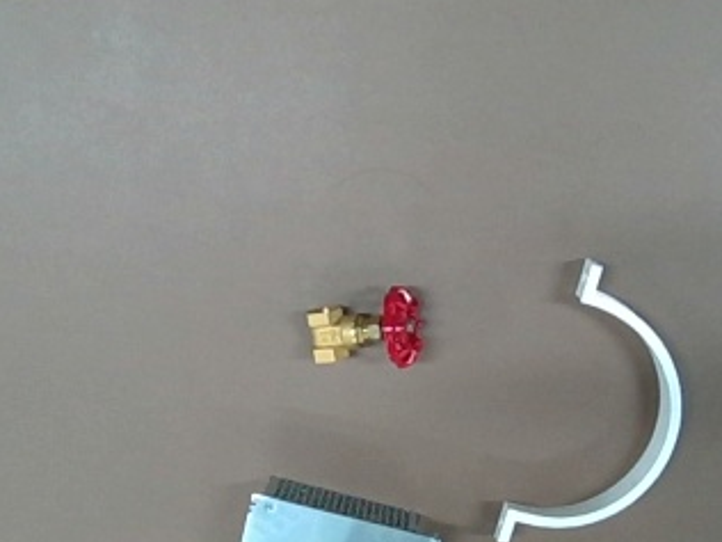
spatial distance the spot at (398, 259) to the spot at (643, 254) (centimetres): 16.0
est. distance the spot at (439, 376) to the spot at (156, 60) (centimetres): 27.8
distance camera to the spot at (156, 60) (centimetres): 58.7
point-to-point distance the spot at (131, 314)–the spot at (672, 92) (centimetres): 38.4
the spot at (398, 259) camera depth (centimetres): 59.2
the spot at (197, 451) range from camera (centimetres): 61.8
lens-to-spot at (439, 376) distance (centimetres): 60.0
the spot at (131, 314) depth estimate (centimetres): 60.9
